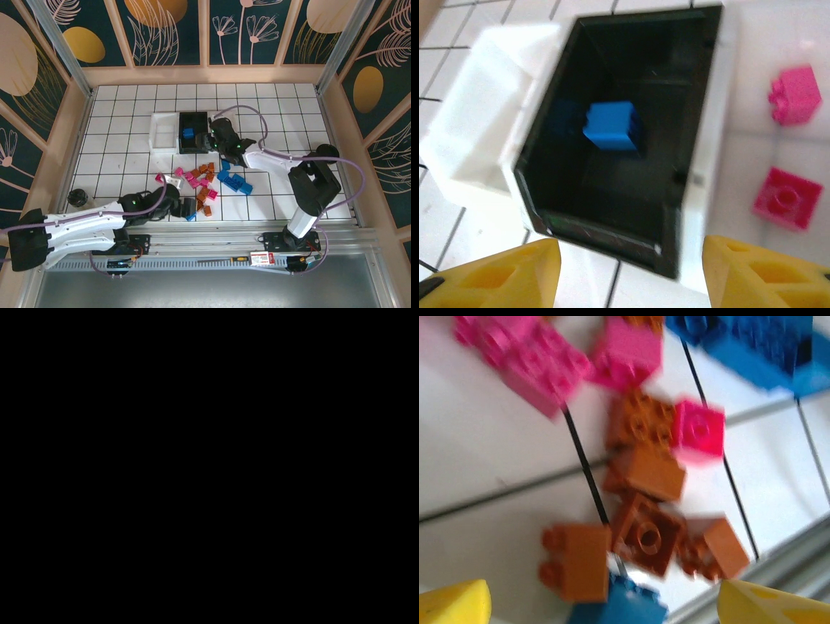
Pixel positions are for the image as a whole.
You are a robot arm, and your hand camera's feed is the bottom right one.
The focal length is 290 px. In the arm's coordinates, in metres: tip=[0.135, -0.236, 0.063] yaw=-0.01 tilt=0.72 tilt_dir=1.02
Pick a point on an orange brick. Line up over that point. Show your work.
Orange brick: pixel (579, 561)
Where the gripper would land: (578, 581)
Error right in the picture ≈ 0.001 m
Error up in the picture ≈ 0.008 m
Picture right, in the arm's axes = (cos(yaw), sin(yaw)) = (cos(-0.01), sin(-0.01)) = (1.000, -0.010)
Picture up, in the arm's axes = (-sin(yaw), cos(yaw)) = (0.010, 1.000)
Move = error right × picture right + error up × picture up = 0.001 × (1.000, -0.010) + 0.008 × (0.010, 1.000) = (0.001, 0.008) m
Goal = tip + move = (0.135, -0.236) + (0.001, 0.008) = (0.136, -0.228) m
Distance to move = √(0.001² + 0.008²) = 0.008 m
Lined up before the move (within 0.02 m)? 0.008 < 0.02, so yes
